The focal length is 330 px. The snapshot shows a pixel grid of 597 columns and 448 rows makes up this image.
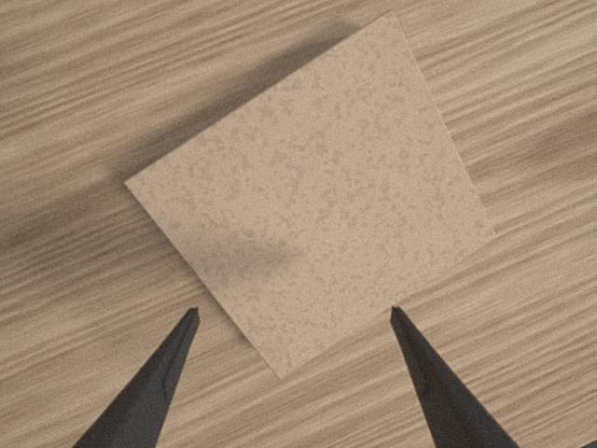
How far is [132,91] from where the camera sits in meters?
0.170

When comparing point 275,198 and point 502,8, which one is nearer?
point 275,198

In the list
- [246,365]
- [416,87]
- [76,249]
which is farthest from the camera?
[246,365]

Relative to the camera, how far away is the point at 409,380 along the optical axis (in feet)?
0.777

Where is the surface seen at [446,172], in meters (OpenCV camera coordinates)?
(0.078, -0.027, 0.174)

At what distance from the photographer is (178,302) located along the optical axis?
19.8 cm

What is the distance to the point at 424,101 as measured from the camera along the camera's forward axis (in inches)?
6.45

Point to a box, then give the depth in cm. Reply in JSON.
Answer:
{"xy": [320, 198], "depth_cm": 16.6}

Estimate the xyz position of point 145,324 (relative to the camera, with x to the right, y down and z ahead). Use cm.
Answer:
(-9.1, 6.0, 19.8)

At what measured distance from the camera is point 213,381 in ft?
0.700

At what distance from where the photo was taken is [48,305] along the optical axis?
0.615 feet

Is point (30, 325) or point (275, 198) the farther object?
point (30, 325)

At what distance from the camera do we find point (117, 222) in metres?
0.183

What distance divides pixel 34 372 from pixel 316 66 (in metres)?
0.233

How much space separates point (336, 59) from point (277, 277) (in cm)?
11.0

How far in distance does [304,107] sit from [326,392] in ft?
0.612

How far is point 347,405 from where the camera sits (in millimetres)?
233

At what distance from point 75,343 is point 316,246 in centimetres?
15.4
